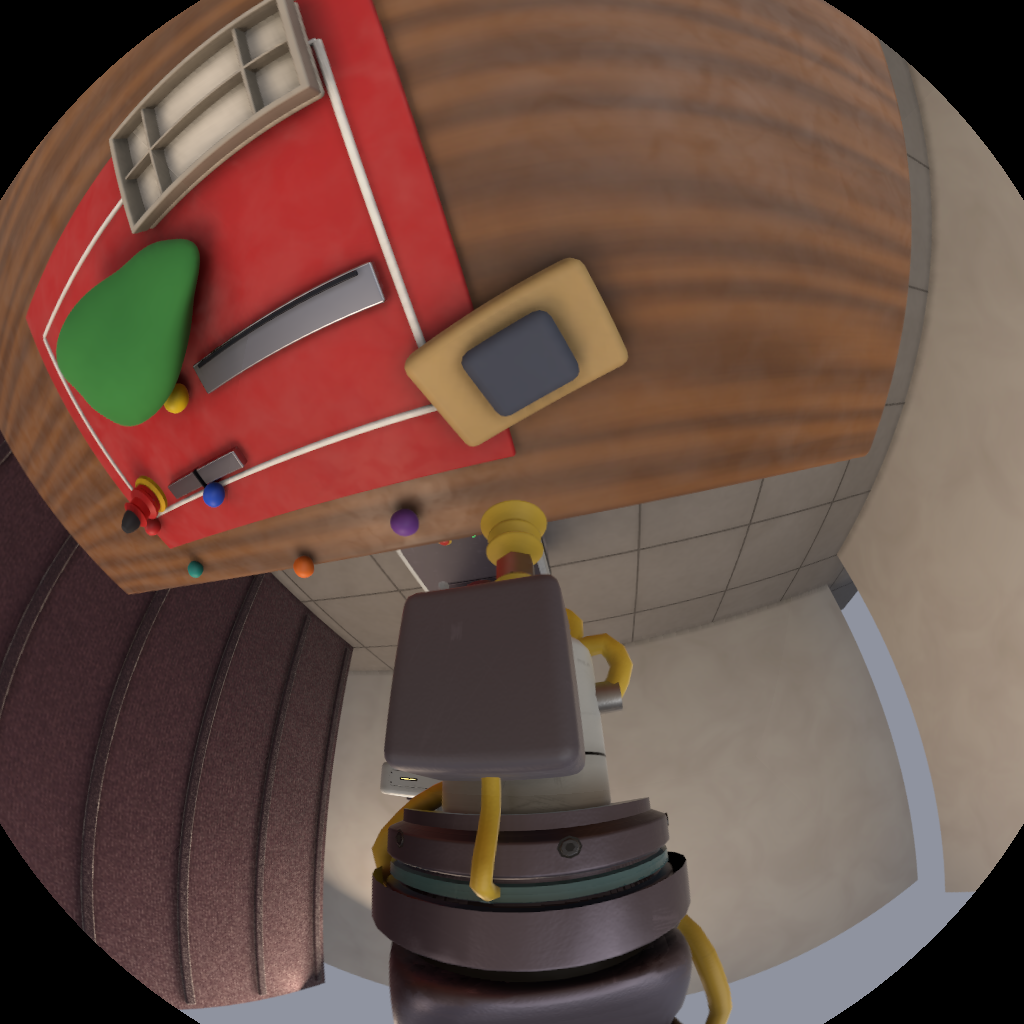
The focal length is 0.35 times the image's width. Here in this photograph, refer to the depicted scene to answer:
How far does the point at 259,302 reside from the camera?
18.1 cm

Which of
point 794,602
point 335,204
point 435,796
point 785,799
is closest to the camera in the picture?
point 435,796

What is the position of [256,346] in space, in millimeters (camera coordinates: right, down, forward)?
(-185, -120, 196)

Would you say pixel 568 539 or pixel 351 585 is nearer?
pixel 568 539

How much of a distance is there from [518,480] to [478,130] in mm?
271

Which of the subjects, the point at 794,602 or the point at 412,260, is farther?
the point at 794,602

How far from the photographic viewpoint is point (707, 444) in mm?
286

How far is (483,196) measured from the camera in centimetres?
15.8

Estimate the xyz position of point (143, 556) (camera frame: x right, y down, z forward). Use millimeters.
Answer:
(-627, 76, 382)

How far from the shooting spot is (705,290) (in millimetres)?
195

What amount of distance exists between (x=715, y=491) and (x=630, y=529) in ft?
1.345

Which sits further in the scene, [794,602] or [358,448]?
[794,602]

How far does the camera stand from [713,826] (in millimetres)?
1253

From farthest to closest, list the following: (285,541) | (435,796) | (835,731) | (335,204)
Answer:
(835,731) > (285,541) > (335,204) > (435,796)

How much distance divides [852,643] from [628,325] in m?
2.975

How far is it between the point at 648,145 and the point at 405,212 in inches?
6.18

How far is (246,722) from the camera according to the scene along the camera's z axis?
118.6 centimetres

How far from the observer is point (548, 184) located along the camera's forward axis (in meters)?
0.152

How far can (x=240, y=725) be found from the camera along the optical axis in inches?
45.03

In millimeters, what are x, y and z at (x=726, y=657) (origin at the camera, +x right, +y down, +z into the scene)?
(1433, 972, 1985)

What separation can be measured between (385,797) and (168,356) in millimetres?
2679

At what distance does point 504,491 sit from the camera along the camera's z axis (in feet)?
1.046

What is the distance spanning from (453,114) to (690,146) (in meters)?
0.147
